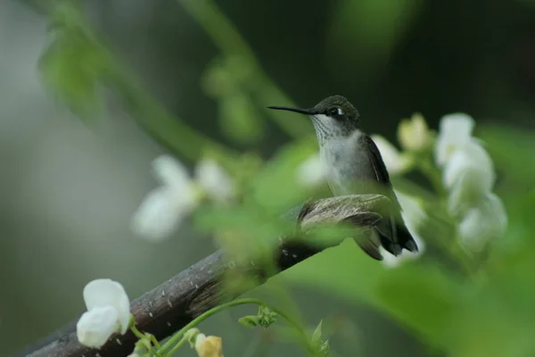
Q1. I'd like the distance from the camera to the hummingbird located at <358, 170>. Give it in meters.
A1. 0.49 meters.

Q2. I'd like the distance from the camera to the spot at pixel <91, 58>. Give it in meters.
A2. 0.65 meters.

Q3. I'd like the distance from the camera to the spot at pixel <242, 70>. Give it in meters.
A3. 0.65 meters.

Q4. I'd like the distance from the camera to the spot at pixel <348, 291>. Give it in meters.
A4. 0.28 meters.

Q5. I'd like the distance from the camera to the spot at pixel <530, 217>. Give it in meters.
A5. 0.27 meters.

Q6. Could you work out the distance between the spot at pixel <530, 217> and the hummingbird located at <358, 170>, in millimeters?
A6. 223 millimeters.

